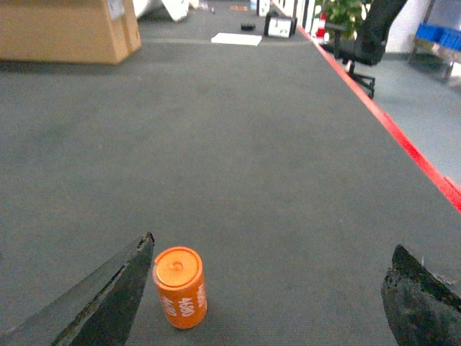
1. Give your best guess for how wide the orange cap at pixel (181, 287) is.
4.2cm
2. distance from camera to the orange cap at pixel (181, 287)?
24.6cm
